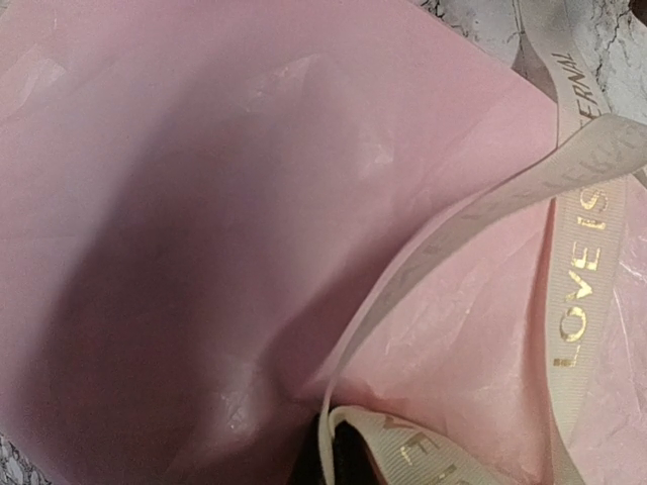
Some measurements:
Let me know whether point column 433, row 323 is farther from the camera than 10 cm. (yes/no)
No.
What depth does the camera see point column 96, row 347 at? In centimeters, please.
7.9 cm.
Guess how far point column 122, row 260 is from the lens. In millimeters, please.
84 mm.
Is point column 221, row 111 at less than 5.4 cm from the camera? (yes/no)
No.
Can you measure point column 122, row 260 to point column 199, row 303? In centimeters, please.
2.6 cm.
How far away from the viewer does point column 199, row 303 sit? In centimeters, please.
8.6 cm.
